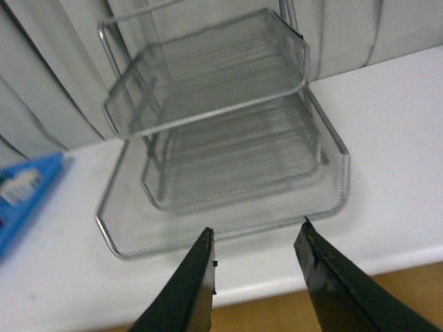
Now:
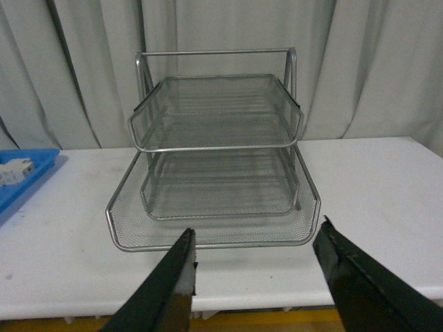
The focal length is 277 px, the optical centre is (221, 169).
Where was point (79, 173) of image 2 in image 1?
[86, 172]
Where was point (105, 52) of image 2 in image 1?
[73, 34]
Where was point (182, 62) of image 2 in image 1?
[159, 22]
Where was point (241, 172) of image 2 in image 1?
[253, 133]
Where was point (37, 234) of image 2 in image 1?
[54, 246]
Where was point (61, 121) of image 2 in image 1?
[56, 121]
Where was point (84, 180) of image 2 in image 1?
[92, 179]
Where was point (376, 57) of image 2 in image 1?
out of view
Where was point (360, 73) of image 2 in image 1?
out of view
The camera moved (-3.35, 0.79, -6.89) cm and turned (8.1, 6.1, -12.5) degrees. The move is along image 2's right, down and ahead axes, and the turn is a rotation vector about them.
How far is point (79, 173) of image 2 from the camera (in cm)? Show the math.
In image 1: (86, 172)
Lens distortion: small
With the camera's turn undone = (86, 172) rotated by (-8.1, -6.1, 12.5) degrees = (45, 178)
Parallax in x = 45 - 79 = -34 px
Pixels from centre = 45 - 221 = -176 px
Depth = (focal length · move right - pixels from centre · move ahead) / parallax = (277 · (-3.35) - (-176) · (-6.89)) / (-34) = (-927.95 - 1212.64) / (-34) = -2140.59 / (-34) = 63.0 cm
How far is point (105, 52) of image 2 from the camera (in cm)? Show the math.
In image 1: (73, 34)
Lens distortion: small
With the camera's turn undone = (73, 34) rotated by (-8.1, -6.1, 12.5) degrees = (74, 42)
Parallax in x = 74 - 105 = -31 px
Pixels from centre = 74 - 221 = -147 px
Depth = (focal length · move right - pixels from centre · move ahead) / parallax = (277 · (-3.35) - (-147) · (-6.89)) / (-31) = (-927.95 - 1012.83) / (-31) = -1940.78 / (-31) = 62.6 cm
